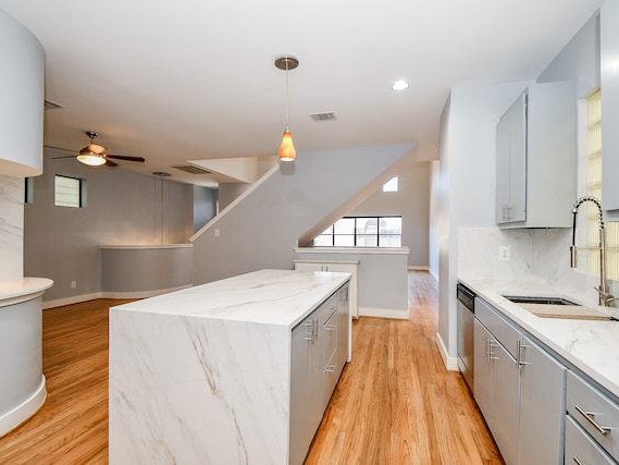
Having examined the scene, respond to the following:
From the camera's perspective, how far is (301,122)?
3.65 metres

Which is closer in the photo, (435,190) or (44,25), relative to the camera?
(44,25)

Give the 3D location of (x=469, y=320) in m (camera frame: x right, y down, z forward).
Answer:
(1.22, 0.67, 2.27)

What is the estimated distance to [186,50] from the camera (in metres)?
2.22

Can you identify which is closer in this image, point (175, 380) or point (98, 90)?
point (175, 380)

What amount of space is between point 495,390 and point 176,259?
20.2ft

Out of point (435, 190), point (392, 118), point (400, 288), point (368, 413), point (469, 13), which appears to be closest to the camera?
point (469, 13)

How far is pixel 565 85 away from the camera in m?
1.94

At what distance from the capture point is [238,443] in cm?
138

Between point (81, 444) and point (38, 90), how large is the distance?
2.33 meters

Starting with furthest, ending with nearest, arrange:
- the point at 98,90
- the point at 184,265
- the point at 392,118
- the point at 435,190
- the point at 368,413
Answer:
1. the point at 435,190
2. the point at 184,265
3. the point at 392,118
4. the point at 98,90
5. the point at 368,413

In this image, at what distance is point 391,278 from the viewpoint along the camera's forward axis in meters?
4.51

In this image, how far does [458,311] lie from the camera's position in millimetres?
2637

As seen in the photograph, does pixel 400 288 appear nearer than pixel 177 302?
No

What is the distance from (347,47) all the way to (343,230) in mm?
9793

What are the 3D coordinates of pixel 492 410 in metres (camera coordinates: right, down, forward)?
(1.08, 1.04, 1.75)

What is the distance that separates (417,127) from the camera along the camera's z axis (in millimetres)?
3792

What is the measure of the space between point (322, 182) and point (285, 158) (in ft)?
8.09

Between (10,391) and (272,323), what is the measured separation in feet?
6.48

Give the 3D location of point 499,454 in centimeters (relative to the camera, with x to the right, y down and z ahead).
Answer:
(109, 126, 169)

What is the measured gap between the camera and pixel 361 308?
183 inches

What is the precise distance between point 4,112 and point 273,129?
8.29 feet

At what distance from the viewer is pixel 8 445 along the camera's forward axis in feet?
5.99
